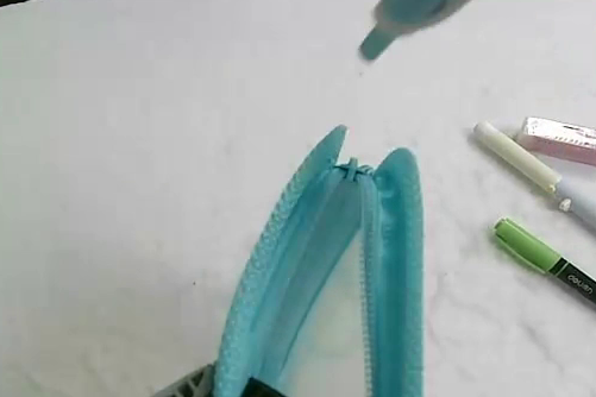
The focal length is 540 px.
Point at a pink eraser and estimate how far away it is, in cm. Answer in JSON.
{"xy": [569, 140], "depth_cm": 34.8}
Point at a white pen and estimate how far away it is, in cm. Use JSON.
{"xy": [535, 174], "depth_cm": 35.2}
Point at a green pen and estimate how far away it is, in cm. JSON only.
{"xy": [535, 254], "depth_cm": 32.6}
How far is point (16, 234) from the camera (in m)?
0.369
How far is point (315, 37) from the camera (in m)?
0.413
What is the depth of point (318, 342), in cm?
32.5
